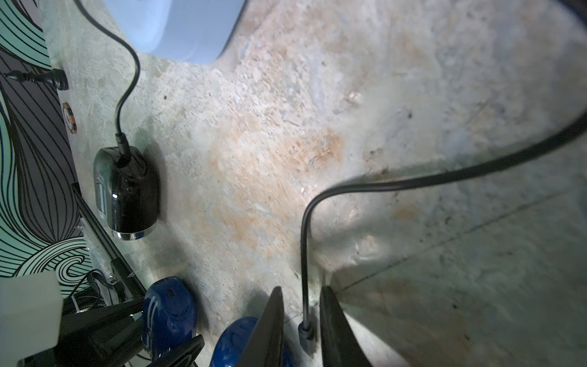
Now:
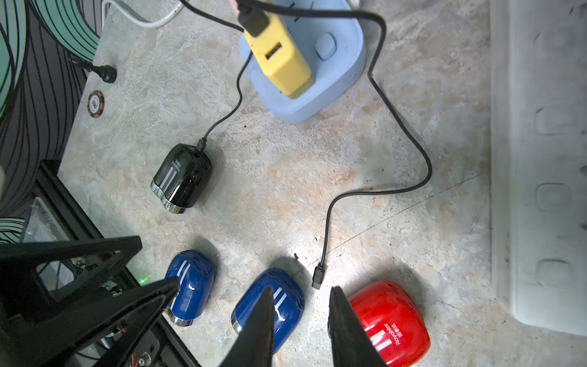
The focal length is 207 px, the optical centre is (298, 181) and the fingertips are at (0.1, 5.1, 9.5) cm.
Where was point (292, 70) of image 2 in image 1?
out of view
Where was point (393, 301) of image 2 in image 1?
out of view
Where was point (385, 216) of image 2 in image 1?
[431, 239]
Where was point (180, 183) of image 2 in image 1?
[116, 204]
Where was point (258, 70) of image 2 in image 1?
out of view
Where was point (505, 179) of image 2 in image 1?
out of view
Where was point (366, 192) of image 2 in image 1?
[371, 185]
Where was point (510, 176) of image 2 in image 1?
out of view
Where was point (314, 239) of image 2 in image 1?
[294, 276]
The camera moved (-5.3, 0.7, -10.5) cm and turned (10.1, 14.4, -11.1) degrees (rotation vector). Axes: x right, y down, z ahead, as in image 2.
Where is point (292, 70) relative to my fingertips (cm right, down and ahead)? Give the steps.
In image 1: out of view, so can't triangulate
Depth by eye ~ 14.2 cm
Right of the camera ~ -0.4 cm
Down from the camera ~ -7.1 cm
Offset = (right, down, depth) - fingertips = (-0.4, -7.1, 14.2) - (0.1, 5.1, 9.5) = (-0.5, -12.2, 4.7) cm
Between the fingers? no
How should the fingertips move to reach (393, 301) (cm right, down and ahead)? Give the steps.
In image 1: out of view, so can't triangulate
Depth by eye ~ 15.2 cm
Right of the camera ~ 7.0 cm
Down from the camera ~ 8.2 cm
Offset = (right, down, depth) - fingertips = (7.0, 8.2, 15.2) - (0.1, 5.1, 9.5) = (6.9, 3.1, 5.7) cm
Between the fingers? no
